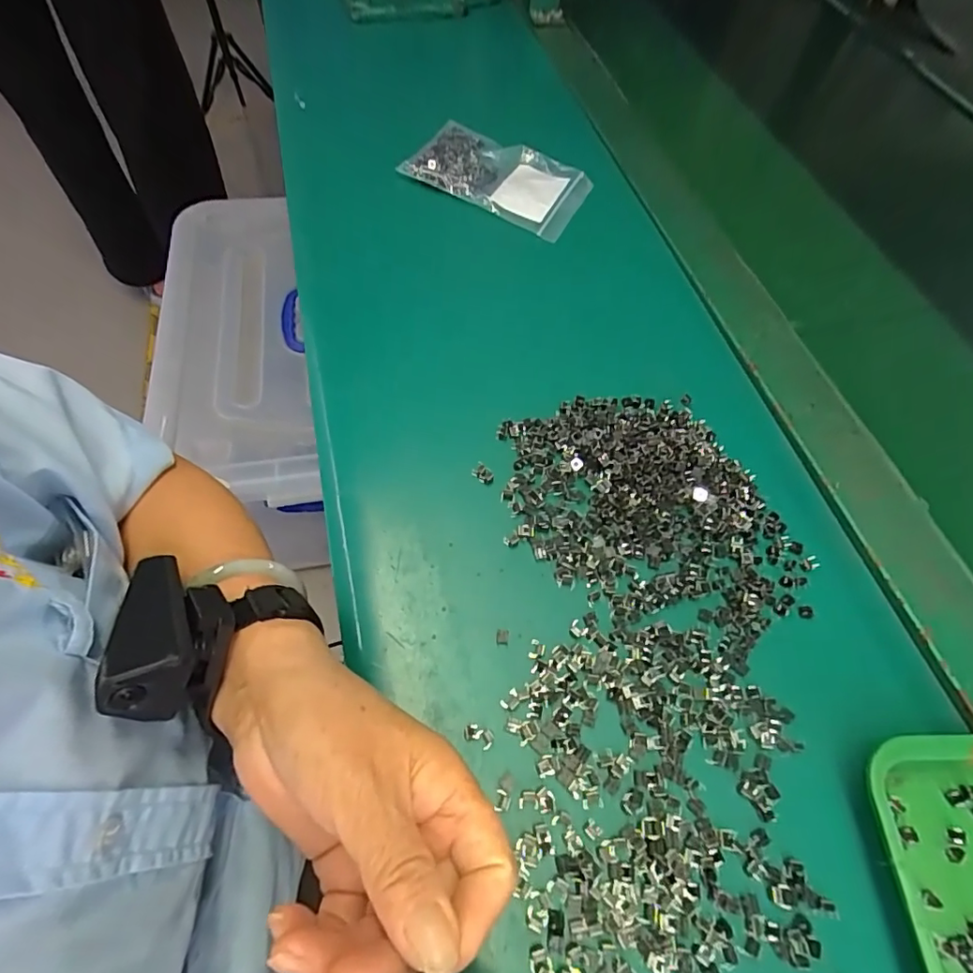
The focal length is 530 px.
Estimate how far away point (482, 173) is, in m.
0.463
